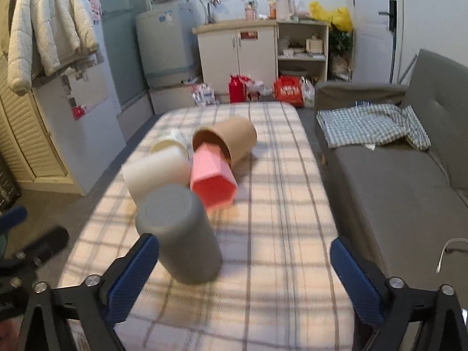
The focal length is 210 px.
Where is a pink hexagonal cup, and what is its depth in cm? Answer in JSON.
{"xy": [213, 182], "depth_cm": 28.1}
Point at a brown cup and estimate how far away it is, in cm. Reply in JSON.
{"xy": [234, 135], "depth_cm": 33.6}
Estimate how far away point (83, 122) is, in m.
1.072
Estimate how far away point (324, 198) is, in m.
0.307
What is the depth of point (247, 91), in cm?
169.0
